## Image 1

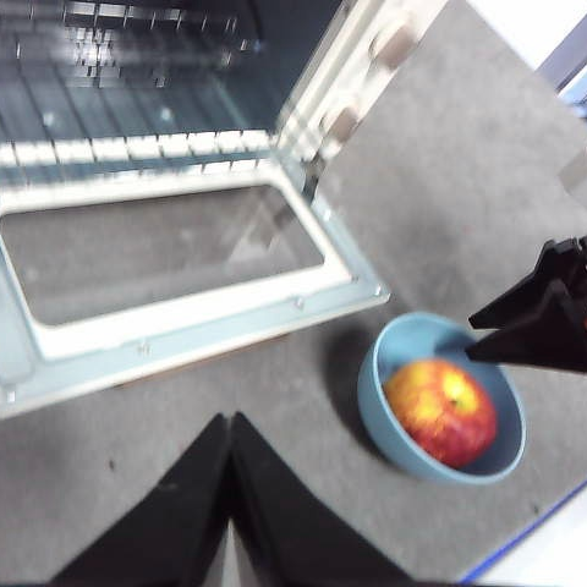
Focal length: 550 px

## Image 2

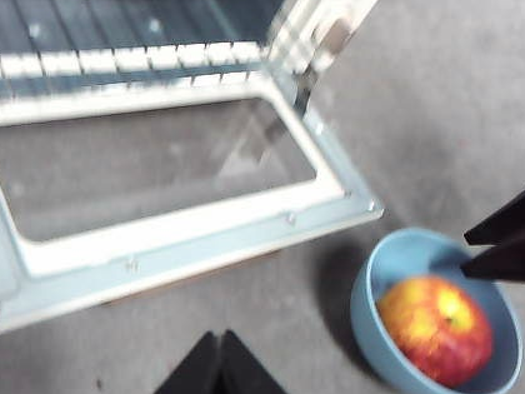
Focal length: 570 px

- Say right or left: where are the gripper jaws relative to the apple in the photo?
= left
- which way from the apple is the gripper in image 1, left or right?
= left
